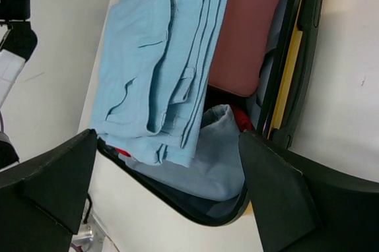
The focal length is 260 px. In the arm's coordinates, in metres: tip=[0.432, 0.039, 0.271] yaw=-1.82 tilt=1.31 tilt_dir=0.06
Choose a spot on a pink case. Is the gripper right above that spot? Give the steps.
Pink case: at (247, 14)
Going straight down, the gripper lands at: (333, 158)
Gap right in the picture: about -0.029 m
Gap up in the picture: about 0.172 m
Picture right, in the arm's axes = (cos(yaw), sin(yaw)) = (cos(-1.82), sin(-1.82)) = (-0.247, -0.969)
Picture up, in the arm's axes = (-sin(yaw), cos(yaw)) = (0.969, -0.247)
Move = gap right * picture right + gap up * picture up = -0.029 * (-0.247, -0.969) + 0.172 * (0.969, -0.247) = (0.174, -0.014) m
Target = tip + move = (0.432, 0.039) + (0.174, -0.014) = (0.606, 0.025) m
Length of the move = sqrt(0.174^2 + (-0.014)^2) = 0.175 m
Lined up (within 0.02 m)? 0.175 >= 0.02, so no
